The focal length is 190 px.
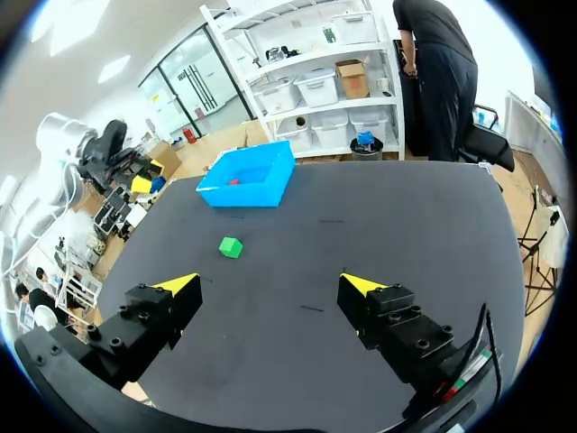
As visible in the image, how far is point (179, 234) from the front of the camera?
49.2 cm

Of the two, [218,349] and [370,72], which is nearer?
[218,349]

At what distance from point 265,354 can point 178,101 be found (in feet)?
15.224

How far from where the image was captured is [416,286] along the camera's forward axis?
0.200 metres

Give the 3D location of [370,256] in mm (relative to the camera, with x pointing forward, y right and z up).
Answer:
(264, 143, -71)

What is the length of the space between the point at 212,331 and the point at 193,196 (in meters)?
0.462

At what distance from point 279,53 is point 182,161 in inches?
112.11

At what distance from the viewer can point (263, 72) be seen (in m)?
1.155

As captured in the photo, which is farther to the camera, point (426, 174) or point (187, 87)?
point (187, 87)

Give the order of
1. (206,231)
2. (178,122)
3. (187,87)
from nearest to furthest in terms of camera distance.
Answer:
(206,231) → (187,87) → (178,122)

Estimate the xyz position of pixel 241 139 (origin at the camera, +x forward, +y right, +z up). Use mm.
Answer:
(2733, -561, 1090)

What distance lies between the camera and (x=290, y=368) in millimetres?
193

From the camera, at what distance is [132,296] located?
0.054 meters

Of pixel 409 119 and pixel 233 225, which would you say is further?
pixel 409 119

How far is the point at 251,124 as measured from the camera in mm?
3033

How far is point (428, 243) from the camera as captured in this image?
0.229 m

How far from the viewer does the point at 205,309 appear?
0.304 m

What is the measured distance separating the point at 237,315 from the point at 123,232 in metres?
3.565

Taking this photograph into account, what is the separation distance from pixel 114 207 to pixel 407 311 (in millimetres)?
3302

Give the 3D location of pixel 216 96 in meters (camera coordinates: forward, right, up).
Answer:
(3.182, -1.220, 2.275)

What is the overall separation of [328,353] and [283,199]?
320 mm

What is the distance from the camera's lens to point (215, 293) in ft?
1.060

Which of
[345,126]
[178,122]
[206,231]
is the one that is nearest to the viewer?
[206,231]
